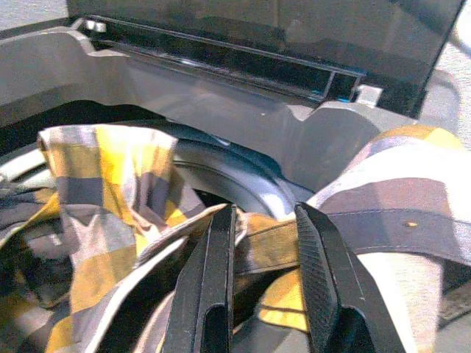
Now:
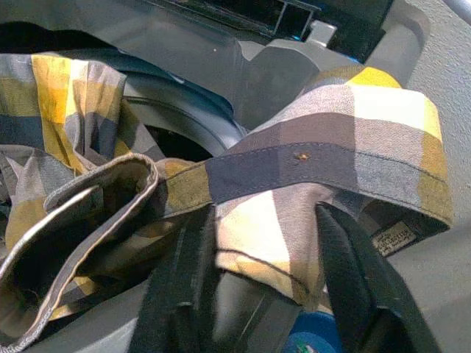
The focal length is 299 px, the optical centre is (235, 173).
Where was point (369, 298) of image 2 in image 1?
on the gripper
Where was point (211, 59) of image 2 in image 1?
[259, 122]
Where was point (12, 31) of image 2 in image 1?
[72, 107]
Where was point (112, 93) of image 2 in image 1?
[165, 155]
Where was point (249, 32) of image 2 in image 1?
[298, 97]
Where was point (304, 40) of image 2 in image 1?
[353, 101]
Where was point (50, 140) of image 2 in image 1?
[108, 200]
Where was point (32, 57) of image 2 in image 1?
[96, 127]
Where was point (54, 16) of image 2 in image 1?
[110, 93]
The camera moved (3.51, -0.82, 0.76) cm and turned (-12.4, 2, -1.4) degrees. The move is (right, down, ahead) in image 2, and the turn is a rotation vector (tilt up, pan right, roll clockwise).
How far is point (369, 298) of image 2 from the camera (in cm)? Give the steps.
Match in image 1: it moves with the camera, so can't triangulate
Depth by eye ≈ 7.0 cm
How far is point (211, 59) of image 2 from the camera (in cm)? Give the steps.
Match in image 1: (259, 122)
Lens distortion: small
Corrected for the turn = (259, 122) rotated by (12.4, -2, 1.4) degrees = (252, 52)
Shift in x = 252 - 211 = 41 px
Pixels from centre = 252 - 235 = 17 px
Depth = (focal length · move right - pixels from centre · move ahead) / shift = (299 · 3.51 - 17 · 0.76) / 41 = (1049.49 - 12.92) / 41 = 1036.57 / 41 = 25.3 cm
